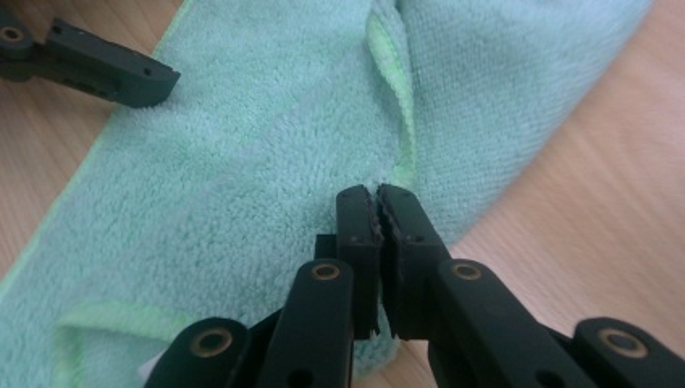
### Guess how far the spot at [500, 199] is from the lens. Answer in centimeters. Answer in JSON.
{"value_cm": 11.2}

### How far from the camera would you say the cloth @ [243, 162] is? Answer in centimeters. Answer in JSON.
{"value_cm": 12.4}

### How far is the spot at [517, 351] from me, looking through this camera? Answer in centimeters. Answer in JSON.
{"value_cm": 4.9}

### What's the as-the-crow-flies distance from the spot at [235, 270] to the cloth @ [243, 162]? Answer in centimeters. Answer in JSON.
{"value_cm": 4.0}

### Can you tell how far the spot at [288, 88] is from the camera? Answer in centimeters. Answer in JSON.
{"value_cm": 14.2}

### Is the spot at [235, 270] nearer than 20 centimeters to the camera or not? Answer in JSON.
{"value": true}

